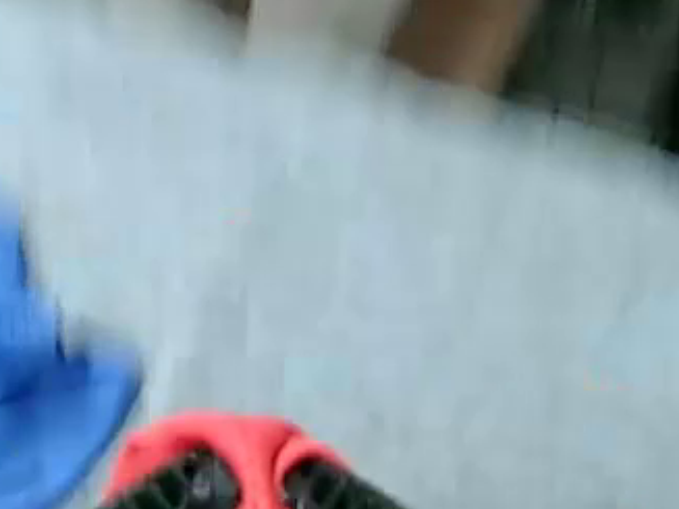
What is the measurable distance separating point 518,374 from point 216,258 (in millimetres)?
155

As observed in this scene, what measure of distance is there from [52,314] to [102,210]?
2.84 inches

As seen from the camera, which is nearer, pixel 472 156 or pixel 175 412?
pixel 175 412

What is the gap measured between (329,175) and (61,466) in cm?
20.5

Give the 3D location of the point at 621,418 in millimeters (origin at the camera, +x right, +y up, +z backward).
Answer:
(129, -75, -438)

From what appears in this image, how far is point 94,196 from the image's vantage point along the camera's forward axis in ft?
1.562

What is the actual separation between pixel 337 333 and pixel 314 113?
137 millimetres

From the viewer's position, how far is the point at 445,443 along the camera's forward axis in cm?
42.1

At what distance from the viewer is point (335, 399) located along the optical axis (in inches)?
16.78

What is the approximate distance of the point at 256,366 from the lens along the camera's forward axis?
1.415ft

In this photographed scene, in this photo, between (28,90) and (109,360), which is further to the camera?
(28,90)

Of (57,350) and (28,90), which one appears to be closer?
(57,350)

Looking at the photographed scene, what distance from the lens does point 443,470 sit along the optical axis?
1.357ft

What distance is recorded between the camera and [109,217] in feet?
1.540

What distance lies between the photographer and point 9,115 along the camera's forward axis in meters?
0.499

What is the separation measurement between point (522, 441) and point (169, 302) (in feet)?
0.576

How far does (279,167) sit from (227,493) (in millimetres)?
384

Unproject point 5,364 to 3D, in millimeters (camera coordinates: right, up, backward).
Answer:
(-139, -46, -387)

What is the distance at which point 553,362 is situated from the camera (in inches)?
17.73

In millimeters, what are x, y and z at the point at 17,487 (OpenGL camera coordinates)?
(-130, -94, -372)

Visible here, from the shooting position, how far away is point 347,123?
519 mm
